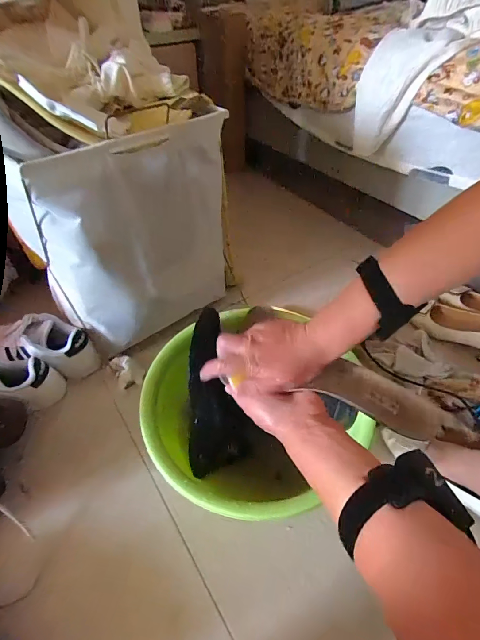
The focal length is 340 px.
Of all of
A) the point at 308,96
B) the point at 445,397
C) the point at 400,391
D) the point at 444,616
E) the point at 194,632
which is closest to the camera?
the point at 444,616

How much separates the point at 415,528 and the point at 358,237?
1.106 metres

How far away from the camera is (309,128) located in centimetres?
110.1

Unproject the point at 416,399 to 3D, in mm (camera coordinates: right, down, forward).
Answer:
(203, 91, 395)

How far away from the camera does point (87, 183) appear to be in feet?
1.674

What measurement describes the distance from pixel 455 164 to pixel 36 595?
1118mm

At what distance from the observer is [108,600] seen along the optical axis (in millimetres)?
493

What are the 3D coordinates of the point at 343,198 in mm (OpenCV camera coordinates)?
(364, -424, 1201)

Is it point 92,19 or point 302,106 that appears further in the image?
point 302,106

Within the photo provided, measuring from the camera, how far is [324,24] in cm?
101.4

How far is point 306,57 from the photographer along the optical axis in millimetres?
1002

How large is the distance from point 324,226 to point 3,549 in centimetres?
119.2

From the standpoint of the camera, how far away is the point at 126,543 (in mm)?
533

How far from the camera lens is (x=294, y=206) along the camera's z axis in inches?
50.88

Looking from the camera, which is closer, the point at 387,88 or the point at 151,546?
the point at 151,546

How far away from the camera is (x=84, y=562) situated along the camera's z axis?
0.515 meters

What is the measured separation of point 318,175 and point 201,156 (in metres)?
0.726

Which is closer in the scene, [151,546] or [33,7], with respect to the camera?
[151,546]

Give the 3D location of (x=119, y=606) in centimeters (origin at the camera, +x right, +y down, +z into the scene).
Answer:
(-17.3, 41.0, 49.0)

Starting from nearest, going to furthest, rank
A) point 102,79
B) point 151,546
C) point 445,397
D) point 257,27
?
point 151,546 → point 102,79 → point 445,397 → point 257,27

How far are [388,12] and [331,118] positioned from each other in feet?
1.320

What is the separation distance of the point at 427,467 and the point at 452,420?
1.175 ft

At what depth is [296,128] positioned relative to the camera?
1.143 meters
